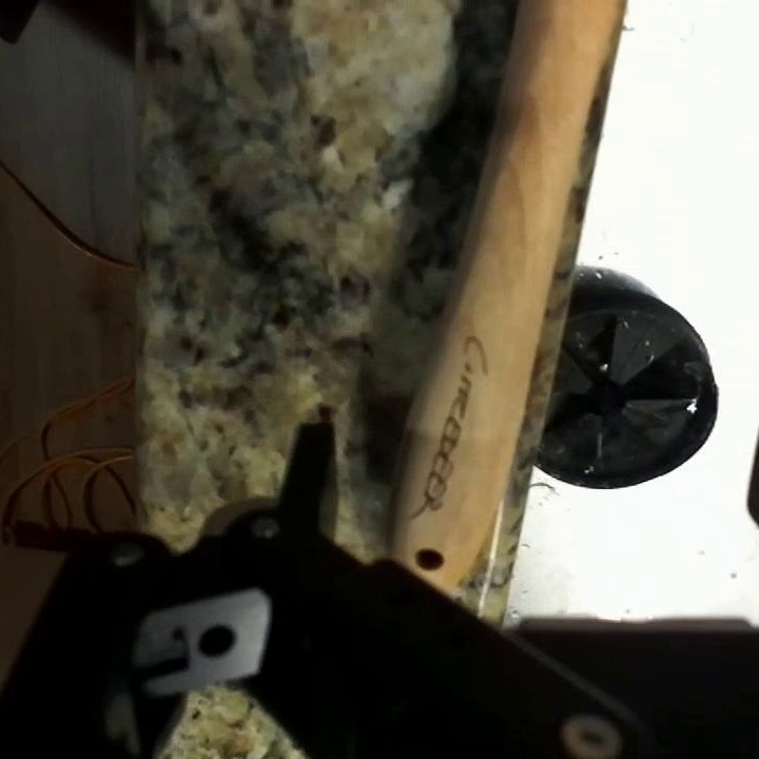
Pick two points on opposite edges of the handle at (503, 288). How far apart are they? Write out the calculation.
Actual span ≈ 1.6 cm
Edge pixels: (458, 277), (545, 298)
Span in pixels = √((545 - 458)² + (298 - 277)²) = 89 px
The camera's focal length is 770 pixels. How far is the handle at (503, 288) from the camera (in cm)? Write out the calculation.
Depth = focal length · actual span / span in pixels = 770 · 1.6 / 89 = 13.8 cm
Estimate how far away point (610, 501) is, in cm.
35.1
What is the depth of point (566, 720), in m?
0.07
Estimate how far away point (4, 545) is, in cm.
112.6
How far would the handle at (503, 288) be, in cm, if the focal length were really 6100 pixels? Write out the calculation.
Depth = focal length · actual span / span in pixels = 6100 · 1.6 / 89 = 109.7 cm
